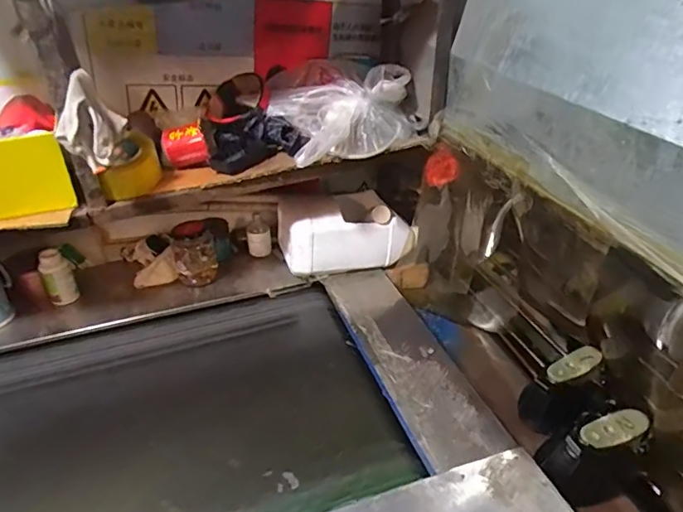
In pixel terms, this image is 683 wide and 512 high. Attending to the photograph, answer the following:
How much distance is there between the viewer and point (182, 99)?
3.189 ft

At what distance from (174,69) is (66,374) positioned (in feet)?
1.932

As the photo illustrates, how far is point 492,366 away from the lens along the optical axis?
0.918 metres

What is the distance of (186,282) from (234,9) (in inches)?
21.47

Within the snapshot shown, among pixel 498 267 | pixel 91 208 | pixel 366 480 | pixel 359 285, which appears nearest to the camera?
pixel 366 480

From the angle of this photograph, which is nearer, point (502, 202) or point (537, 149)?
point (537, 149)

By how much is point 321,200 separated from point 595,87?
639mm

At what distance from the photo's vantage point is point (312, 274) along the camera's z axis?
102.9 centimetres

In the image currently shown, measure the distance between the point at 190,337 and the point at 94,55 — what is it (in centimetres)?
55.5

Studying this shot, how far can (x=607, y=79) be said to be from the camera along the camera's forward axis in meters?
0.577

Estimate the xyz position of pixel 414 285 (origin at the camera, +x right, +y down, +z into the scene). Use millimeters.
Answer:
(162, 65, 1095)

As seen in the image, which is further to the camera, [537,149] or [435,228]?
[435,228]

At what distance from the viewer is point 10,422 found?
79.2cm

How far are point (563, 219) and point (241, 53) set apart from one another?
684 millimetres

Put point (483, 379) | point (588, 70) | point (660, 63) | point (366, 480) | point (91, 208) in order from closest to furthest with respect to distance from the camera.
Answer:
point (660, 63) → point (588, 70) → point (366, 480) → point (91, 208) → point (483, 379)

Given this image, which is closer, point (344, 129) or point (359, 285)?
point (344, 129)

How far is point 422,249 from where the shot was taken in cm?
106.6

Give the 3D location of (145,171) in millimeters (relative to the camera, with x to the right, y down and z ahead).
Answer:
(-312, -135, 787)

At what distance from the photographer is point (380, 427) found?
0.738m

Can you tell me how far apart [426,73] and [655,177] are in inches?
19.84

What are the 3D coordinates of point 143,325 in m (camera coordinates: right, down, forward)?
(-0.370, 0.130, 0.927)

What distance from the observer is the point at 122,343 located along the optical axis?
0.888m

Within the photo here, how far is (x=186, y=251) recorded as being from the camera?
0.996 meters
